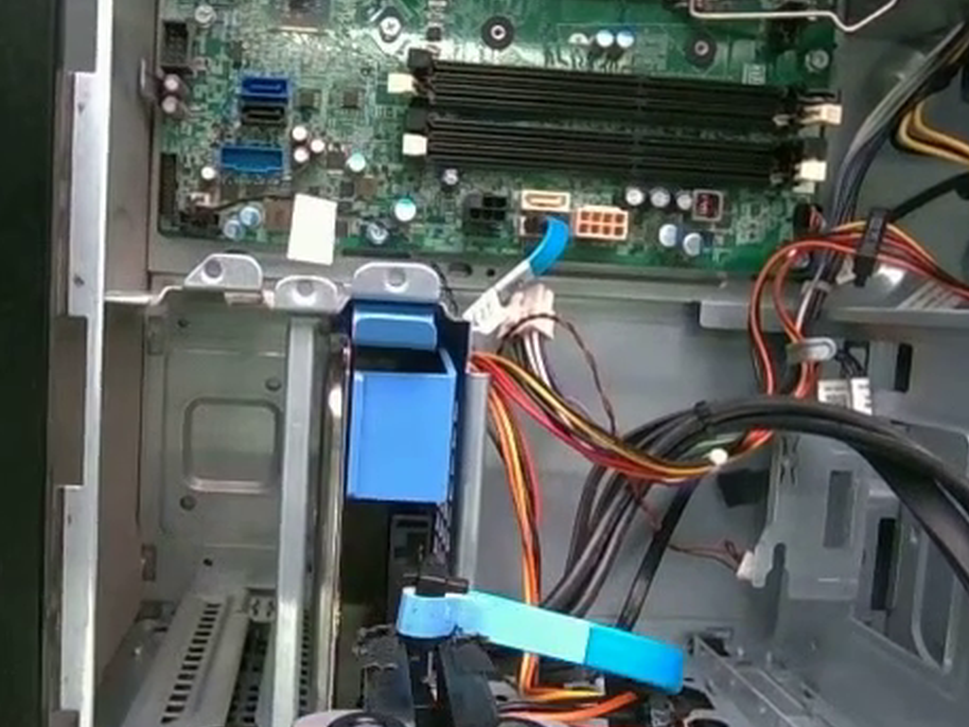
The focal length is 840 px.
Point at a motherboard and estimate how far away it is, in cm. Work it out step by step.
Location: (448, 43)
Opposite edges: (161, 32), (832, 67)
Size in the image = sqrt((832 - 161)**2 + (67 - 32)**2) = 672 px
True size ~ 25.2 cm
Distance = focal length * true size / size in the image = 840 * 25.2 / 672 = 31.5 cm
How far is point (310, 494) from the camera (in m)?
0.182
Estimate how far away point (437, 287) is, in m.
0.171
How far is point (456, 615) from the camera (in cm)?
17.9
